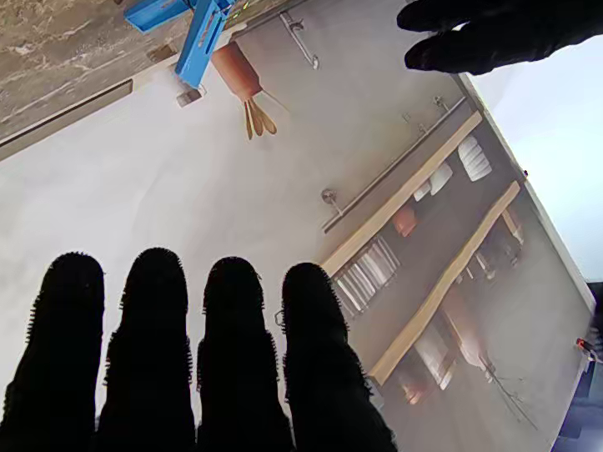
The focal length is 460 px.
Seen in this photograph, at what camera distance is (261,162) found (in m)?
0.808

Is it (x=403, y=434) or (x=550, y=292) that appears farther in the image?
(x=550, y=292)

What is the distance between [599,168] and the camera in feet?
3.628

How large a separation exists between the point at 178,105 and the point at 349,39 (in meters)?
0.434

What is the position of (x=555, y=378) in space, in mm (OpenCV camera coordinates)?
(570, 345, 1094)

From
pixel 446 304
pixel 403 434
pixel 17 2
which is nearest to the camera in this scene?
pixel 17 2

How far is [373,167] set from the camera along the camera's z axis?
94.8 centimetres

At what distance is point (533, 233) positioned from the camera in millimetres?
1151

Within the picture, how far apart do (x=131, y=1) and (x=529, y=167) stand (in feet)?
3.522

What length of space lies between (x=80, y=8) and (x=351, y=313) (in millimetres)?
626

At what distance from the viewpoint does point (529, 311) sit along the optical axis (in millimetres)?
1087

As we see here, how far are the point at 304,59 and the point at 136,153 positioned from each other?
40.4 cm

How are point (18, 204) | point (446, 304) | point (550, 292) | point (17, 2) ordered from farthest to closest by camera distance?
point (550, 292)
point (446, 304)
point (18, 204)
point (17, 2)

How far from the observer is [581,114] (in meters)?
1.049

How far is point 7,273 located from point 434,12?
56.9 centimetres

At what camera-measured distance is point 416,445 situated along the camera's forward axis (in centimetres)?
82.8

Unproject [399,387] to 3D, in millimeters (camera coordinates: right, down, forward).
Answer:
(171, 289, 833)

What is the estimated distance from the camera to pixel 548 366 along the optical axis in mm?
1086

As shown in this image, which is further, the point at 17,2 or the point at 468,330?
the point at 468,330

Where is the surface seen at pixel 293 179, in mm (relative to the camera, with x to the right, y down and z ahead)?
(-18, -84, 840)

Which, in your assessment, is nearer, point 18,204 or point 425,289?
point 18,204

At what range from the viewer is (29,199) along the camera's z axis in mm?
586

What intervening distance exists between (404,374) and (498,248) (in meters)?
0.399
